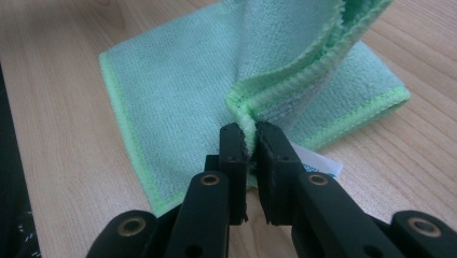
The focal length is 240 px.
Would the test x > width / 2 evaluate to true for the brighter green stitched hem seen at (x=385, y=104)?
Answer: yes
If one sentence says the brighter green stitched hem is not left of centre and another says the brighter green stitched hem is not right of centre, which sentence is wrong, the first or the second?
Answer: the second
